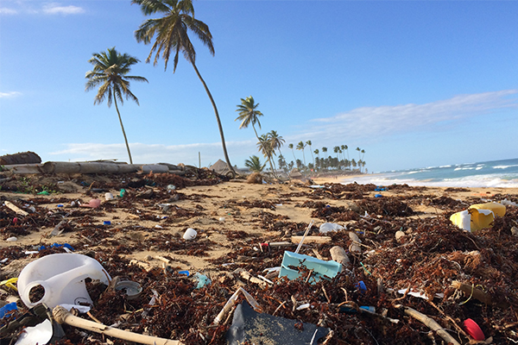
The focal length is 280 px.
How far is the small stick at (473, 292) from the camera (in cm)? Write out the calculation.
Endpoints: (451, 282), (491, 300)
Physical span ≈ 32.9 cm
Span in the image = √((491 - 451)² + (300 - 282)²) = 44 px
Distance = focal length · physical span / span in the image = 280 · 32.9 / 44 = 209.4 cm
